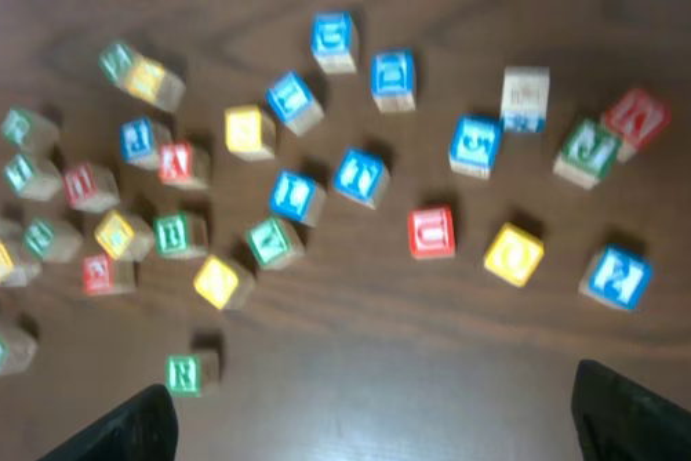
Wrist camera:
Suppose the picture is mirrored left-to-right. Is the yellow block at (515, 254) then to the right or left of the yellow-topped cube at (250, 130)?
left
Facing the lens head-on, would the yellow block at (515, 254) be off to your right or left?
left
